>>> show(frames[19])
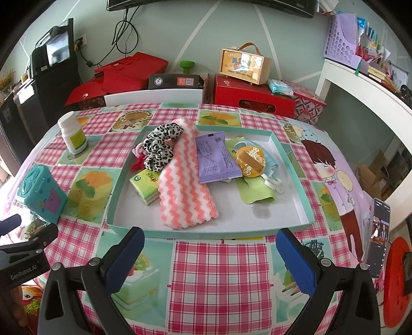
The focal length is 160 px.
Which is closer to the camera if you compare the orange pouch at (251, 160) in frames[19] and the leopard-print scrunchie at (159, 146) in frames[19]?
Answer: The leopard-print scrunchie is in front.
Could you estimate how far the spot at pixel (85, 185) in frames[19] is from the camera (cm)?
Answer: About 24cm.
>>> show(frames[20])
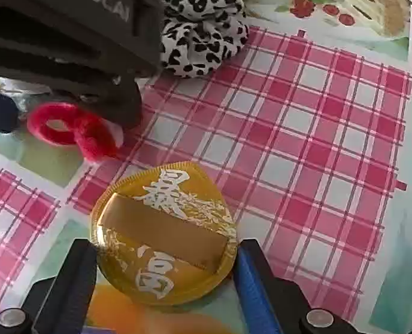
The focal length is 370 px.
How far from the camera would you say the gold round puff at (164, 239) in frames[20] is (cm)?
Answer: I'd say 12cm.
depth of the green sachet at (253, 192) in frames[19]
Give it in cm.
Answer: Close to 24cm.
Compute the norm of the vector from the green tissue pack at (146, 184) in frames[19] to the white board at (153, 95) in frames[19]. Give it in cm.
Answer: My estimate is 42cm.
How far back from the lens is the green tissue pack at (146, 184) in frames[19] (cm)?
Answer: About 22cm.
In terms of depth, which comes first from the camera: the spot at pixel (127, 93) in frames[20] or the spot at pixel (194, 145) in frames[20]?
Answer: The spot at pixel (127, 93) in frames[20] is in front.
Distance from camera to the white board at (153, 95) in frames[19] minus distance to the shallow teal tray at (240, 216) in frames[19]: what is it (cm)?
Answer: Depth difference is 26cm.
